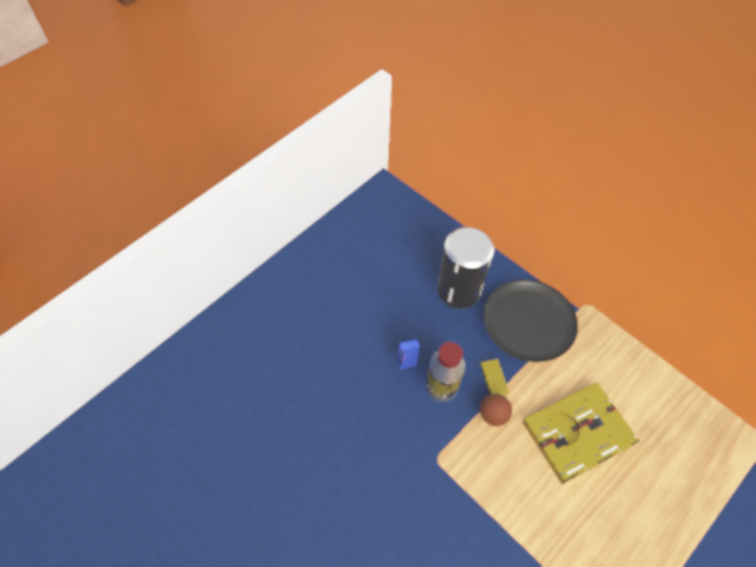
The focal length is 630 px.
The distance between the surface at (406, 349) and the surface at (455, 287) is 4.8 inches.
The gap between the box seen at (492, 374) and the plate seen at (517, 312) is 0.6 inches.
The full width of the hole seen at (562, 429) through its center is 1.8 inches.
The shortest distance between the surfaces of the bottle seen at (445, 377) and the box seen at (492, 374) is 1.6 inches.
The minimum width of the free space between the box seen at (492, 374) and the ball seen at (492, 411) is 0.3 inches.
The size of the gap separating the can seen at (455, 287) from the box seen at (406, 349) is 4.0 inches.
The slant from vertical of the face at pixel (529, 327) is 90 deg.
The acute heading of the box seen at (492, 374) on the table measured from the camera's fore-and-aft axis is 14 deg.
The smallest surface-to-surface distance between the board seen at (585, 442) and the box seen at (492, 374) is 1.7 inches.
